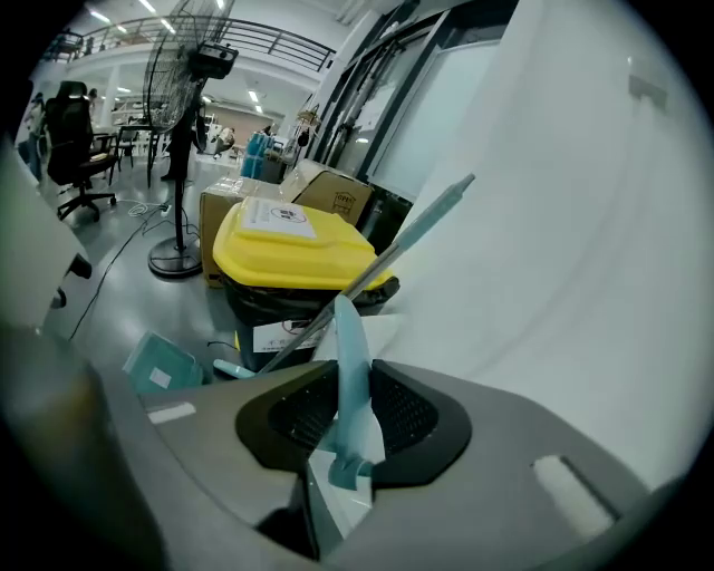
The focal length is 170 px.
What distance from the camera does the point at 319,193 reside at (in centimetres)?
66.9

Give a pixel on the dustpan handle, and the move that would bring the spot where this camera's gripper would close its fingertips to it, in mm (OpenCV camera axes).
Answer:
(351, 368), offset (3, 1, -10)

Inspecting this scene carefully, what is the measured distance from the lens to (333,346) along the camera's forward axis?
0.873ft

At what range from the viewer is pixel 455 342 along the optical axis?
286 millimetres

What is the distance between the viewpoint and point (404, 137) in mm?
884

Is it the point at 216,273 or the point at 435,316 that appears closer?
the point at 435,316

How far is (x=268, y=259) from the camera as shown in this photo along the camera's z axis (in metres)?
0.248

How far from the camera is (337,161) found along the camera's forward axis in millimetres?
1635

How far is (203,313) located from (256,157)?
10.152ft

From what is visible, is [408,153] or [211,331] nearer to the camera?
[211,331]

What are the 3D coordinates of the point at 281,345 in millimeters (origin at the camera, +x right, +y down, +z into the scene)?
(-195, 166, 395)

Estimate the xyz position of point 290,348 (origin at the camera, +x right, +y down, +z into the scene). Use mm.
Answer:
(-143, 145, 330)

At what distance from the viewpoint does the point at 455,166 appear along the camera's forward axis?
28.1cm

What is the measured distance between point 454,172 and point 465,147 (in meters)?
0.062

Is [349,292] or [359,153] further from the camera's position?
[359,153]

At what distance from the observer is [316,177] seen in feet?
2.047

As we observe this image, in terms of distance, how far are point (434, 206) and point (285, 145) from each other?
11.814ft

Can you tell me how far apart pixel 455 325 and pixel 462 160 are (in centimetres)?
33.4
